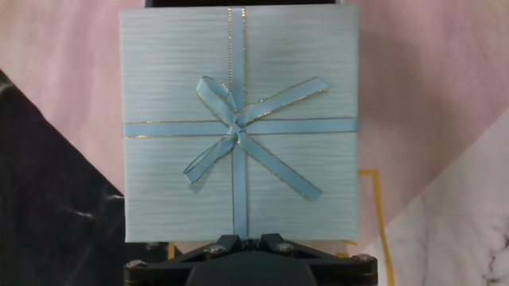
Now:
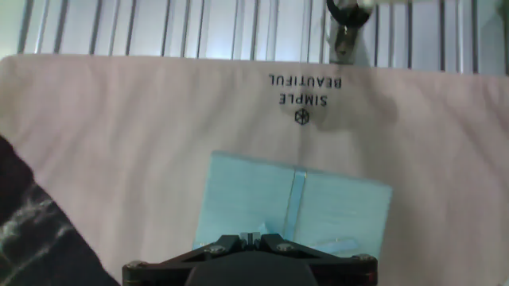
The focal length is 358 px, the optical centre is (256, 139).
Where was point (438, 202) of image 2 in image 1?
[432, 17]
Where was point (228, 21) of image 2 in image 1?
out of view
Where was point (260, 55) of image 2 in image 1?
out of view
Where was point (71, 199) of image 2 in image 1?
[10, 56]
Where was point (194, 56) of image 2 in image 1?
out of view
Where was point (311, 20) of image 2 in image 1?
out of view
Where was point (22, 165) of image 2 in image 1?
out of view
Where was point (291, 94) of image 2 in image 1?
out of view
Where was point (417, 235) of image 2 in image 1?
[414, 54]
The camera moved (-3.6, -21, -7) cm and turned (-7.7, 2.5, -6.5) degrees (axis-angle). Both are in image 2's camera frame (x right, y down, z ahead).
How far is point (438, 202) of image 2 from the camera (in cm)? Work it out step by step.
In image 1: (432, 17)
Lens distortion: small
Corrected for the turn = (432, 17) rotated by (7.7, -2.5, 6.5) degrees = (437, -15)
Disparity in y = -15 − 202 = -217 px
Pixels from centre = -15 − 139 = -154 px
Depth = (focal length × move down − pixels from centre × move ahead) ÷ disparity = (358 × (-21) − (-154) × (-7)) ÷ (-217) = (-7518 − 1078) ÷ (-217) = -8596 ÷ (-217) = 39.6 cm
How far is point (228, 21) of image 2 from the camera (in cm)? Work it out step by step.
In image 1: out of view, so can't triangulate
Depth ≈ 41.7 cm
